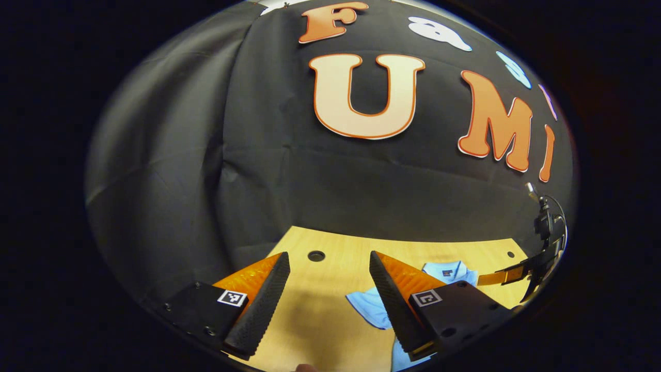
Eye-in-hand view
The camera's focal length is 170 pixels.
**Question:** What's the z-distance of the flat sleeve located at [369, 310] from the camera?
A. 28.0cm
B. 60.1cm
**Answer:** A.

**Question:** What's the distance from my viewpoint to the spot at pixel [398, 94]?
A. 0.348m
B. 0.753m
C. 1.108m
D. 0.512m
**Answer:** A.

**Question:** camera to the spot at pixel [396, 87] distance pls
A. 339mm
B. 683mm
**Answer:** A.

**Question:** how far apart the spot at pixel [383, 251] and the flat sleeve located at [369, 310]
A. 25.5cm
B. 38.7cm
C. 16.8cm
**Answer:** A.

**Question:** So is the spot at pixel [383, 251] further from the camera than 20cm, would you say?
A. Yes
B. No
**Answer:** A.

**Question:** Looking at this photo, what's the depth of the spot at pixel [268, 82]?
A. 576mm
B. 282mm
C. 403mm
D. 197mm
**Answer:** C.

